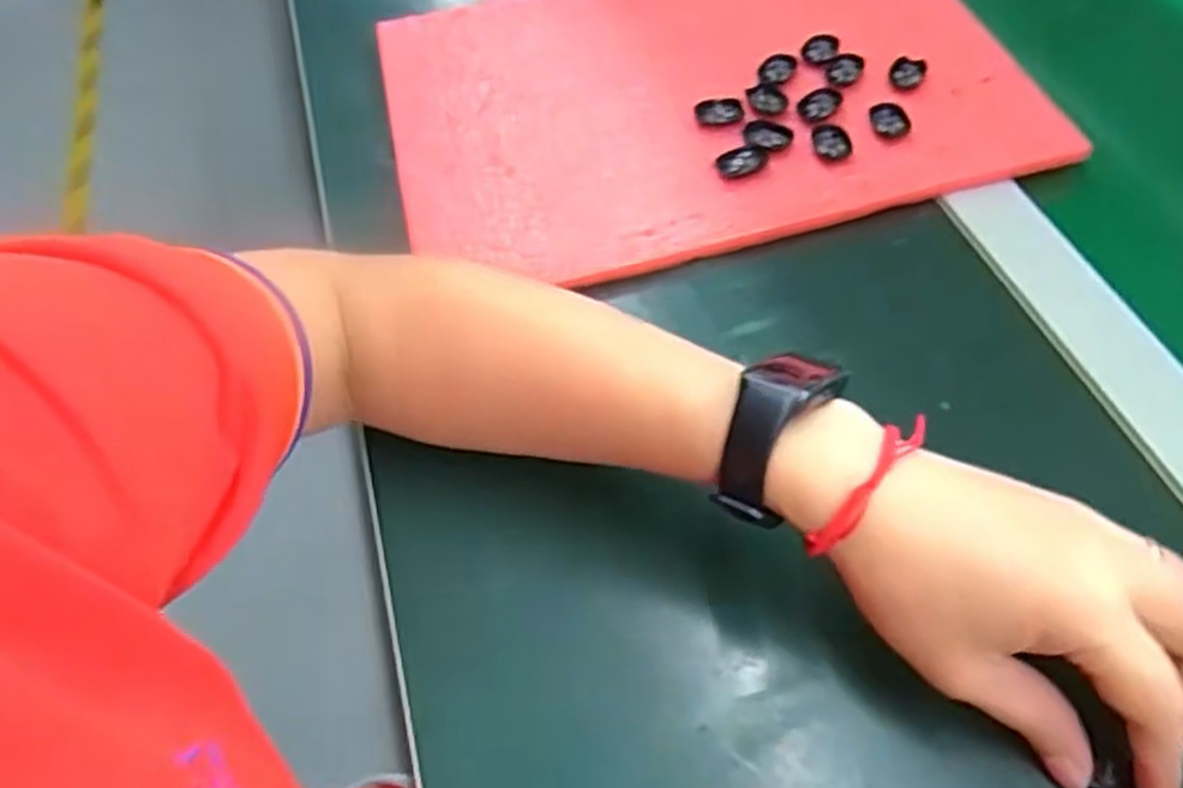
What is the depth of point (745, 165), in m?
0.467
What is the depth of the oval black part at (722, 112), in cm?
49.2
